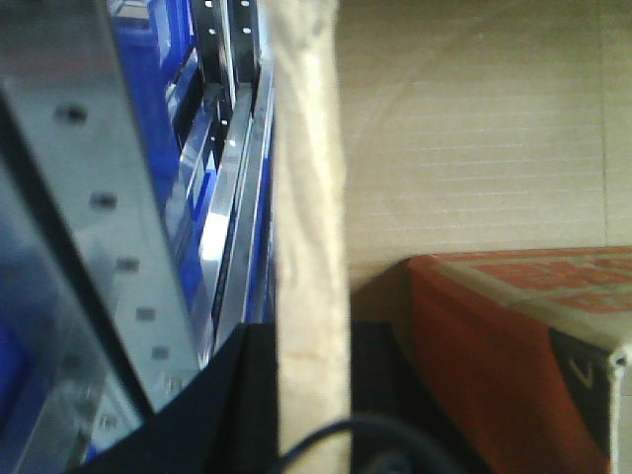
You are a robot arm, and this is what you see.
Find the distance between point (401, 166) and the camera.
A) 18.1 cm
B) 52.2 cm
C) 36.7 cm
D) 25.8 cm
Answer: D
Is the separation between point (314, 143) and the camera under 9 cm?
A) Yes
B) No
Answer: A
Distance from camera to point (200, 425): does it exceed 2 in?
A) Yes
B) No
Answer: A
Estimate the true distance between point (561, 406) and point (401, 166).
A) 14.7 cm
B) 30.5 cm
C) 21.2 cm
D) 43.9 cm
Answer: A
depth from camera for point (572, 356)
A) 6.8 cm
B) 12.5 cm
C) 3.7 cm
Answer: B
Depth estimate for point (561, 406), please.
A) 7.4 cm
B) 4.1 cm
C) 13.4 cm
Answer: C
